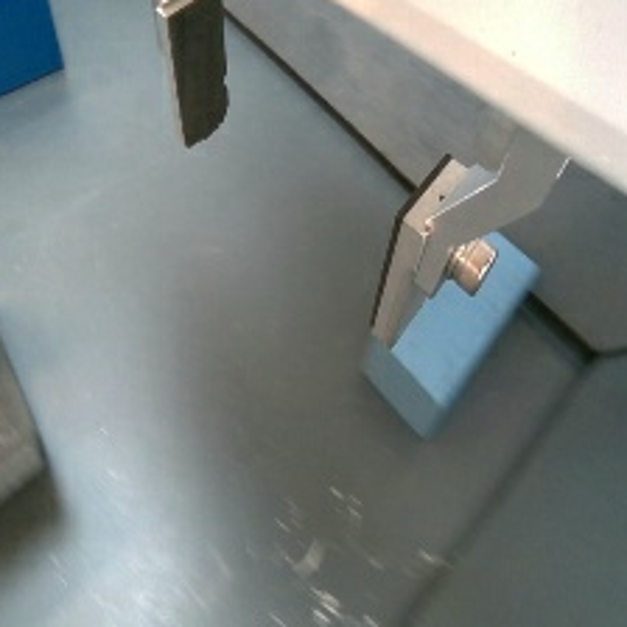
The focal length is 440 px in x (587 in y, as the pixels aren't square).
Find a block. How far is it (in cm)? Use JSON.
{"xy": [424, 376], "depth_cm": 20.2}
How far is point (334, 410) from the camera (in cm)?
22.0
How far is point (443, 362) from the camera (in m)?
0.21
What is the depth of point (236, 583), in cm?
17.9
